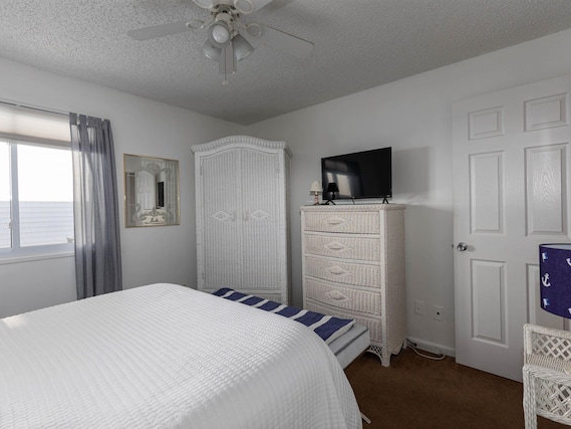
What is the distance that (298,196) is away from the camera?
3483 millimetres

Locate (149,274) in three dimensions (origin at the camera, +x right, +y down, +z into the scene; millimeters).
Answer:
(-1472, 650, 3097)

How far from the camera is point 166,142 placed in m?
3.27

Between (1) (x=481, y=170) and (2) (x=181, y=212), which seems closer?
(1) (x=481, y=170)

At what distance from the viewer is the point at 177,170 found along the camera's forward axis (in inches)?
132

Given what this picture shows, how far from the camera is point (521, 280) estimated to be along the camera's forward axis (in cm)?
204

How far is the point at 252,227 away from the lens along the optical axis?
3.12 m

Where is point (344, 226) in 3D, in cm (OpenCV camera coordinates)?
(51, 10, 247)

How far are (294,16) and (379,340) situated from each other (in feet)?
7.86

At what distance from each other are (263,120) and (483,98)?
2470 mm

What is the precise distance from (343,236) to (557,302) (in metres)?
1.47

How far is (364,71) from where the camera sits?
8.30ft

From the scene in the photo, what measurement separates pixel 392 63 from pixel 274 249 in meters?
2.02

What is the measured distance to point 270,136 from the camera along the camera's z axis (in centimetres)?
378

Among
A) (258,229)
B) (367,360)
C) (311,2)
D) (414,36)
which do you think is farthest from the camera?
(258,229)

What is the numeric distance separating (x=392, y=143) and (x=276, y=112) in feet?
4.89

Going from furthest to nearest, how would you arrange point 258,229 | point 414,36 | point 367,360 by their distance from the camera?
point 258,229 → point 367,360 → point 414,36

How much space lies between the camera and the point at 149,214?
3.12 metres

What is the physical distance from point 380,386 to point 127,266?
2542mm

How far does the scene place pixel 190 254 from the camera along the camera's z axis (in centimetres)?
348

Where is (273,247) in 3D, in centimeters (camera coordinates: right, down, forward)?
(-13, 35, 305)

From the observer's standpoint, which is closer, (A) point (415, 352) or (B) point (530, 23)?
(B) point (530, 23)
